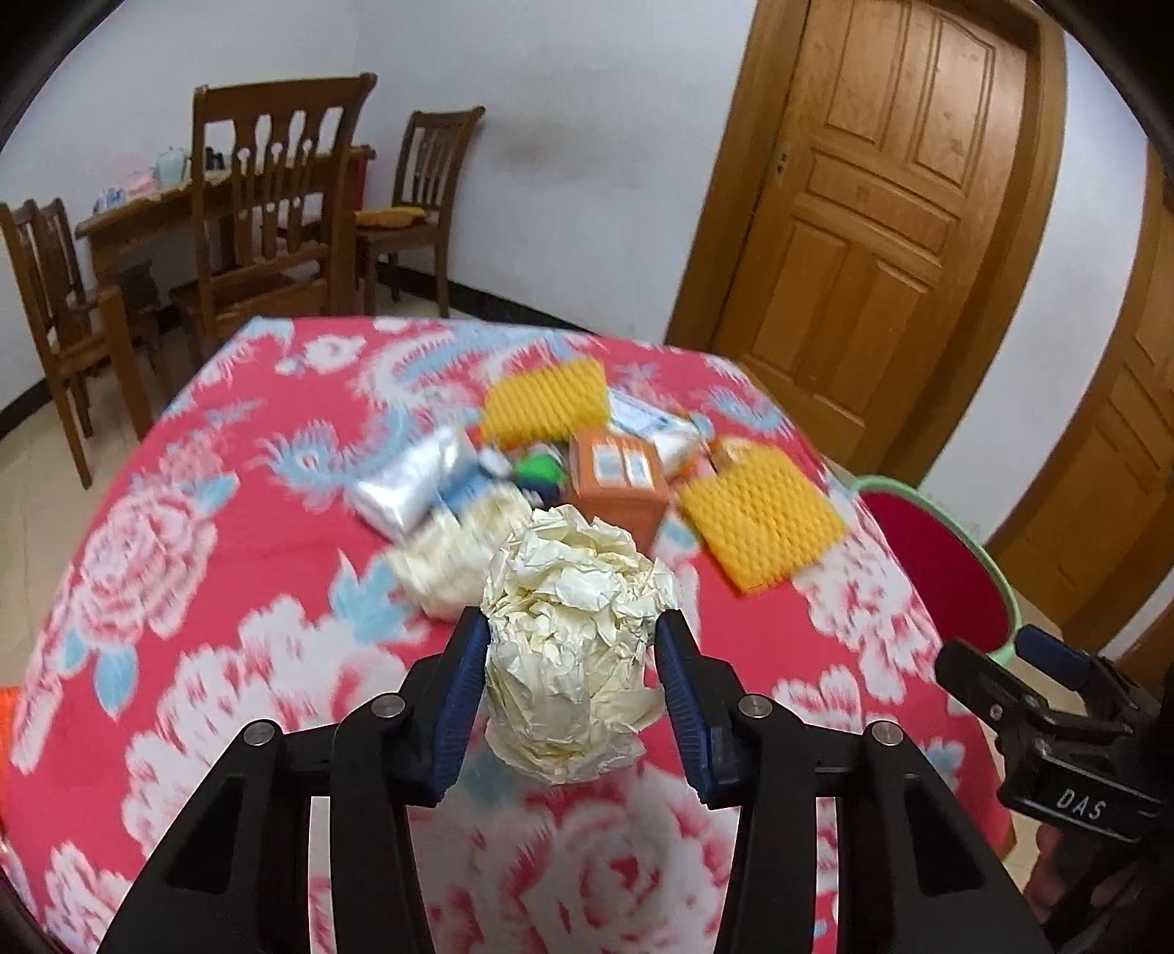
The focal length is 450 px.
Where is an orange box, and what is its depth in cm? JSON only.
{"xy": [617, 478], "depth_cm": 20.3}
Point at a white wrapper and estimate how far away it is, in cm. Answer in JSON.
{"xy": [572, 604], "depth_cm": 10.2}
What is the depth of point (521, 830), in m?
0.131
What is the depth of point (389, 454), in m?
0.262
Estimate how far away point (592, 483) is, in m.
0.200
